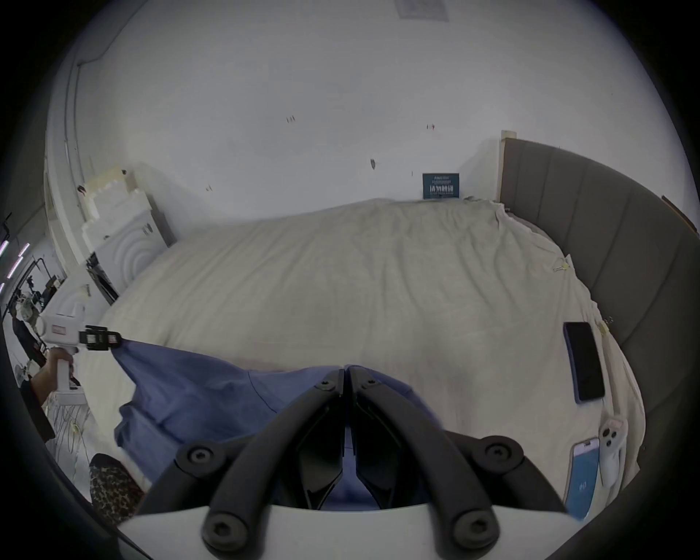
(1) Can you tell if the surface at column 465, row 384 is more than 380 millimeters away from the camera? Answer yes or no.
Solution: No
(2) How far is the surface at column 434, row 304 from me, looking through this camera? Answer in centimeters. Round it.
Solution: Looks like 37 centimeters.
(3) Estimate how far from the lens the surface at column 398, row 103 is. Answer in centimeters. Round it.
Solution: The camera is 64 centimeters from the surface at column 398, row 103.
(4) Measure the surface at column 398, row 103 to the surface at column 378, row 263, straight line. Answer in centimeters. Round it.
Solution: About 72 centimeters, straight-line.
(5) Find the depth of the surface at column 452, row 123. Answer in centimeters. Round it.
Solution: 65 centimeters from the camera.
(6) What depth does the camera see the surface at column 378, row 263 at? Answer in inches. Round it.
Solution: I'd say 20 inches.
